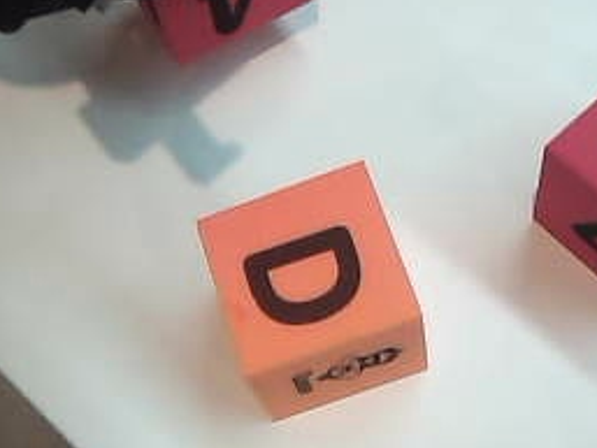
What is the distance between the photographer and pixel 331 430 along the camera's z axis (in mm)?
321

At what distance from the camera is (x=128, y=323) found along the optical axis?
344mm

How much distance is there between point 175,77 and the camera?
379 mm

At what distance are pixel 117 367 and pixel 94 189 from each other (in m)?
0.07

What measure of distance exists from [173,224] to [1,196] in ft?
0.21

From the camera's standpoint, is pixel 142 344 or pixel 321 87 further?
pixel 321 87

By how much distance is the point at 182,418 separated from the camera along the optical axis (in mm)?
328

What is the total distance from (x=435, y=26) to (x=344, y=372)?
13.6 cm

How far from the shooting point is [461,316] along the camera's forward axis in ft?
1.08

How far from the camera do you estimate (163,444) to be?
326mm

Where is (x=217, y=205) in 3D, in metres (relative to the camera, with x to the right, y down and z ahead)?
(-0.027, -0.006, 0.357)

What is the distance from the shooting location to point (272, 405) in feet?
1.00

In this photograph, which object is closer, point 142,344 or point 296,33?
point 142,344

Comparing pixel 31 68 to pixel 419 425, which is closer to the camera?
pixel 419 425

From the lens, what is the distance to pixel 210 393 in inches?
13.02

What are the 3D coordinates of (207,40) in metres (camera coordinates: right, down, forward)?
(-0.029, -0.059, 0.350)

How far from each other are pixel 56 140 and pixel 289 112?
83 mm

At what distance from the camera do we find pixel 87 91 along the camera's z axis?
15.04 inches

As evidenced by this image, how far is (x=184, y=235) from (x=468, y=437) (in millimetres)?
115

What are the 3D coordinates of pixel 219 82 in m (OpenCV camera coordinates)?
(-0.028, -0.049, 0.376)

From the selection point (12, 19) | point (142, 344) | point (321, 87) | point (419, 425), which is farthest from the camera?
point (321, 87)

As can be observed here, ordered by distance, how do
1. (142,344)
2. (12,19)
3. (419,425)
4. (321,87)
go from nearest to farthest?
(12,19) → (419,425) → (142,344) → (321,87)

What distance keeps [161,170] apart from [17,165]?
5.2cm
